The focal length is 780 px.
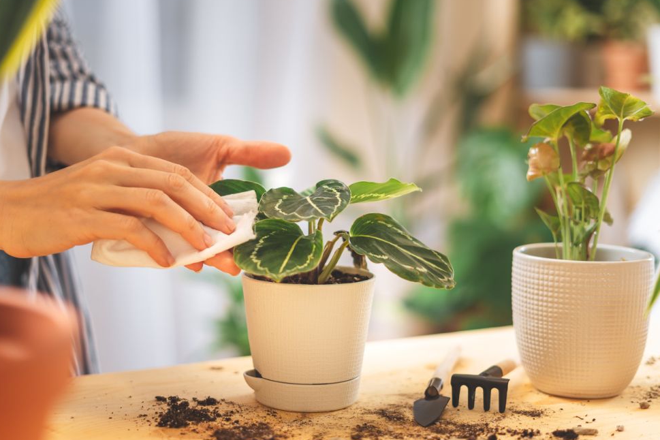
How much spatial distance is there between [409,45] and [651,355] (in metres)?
1.81

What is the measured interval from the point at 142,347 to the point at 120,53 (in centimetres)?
92

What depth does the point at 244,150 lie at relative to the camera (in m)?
0.98

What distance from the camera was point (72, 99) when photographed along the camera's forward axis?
1.19 m

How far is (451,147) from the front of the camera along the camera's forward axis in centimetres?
314

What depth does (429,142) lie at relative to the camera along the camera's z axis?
3093mm

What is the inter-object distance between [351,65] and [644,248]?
130cm

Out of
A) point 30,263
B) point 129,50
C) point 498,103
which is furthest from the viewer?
point 498,103

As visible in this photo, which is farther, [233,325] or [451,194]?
[451,194]

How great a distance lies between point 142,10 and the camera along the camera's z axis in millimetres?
2338

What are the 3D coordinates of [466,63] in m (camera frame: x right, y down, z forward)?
(0.54, -0.62, 3.12)

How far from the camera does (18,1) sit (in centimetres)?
35

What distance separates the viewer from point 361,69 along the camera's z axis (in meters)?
2.91

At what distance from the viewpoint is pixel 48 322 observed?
0.41m

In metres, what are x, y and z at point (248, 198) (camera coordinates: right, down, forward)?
(-0.09, -0.02, 0.83)

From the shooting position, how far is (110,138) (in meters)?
1.12

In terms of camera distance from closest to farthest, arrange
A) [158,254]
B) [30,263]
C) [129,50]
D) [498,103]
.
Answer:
[158,254]
[30,263]
[129,50]
[498,103]

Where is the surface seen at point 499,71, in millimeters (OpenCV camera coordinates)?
(632, -556, 2933)

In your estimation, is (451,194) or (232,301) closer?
(232,301)

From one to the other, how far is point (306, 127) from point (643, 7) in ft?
4.06

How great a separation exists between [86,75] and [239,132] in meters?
1.41

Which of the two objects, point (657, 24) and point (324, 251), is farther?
point (657, 24)

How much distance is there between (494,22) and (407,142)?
55 centimetres
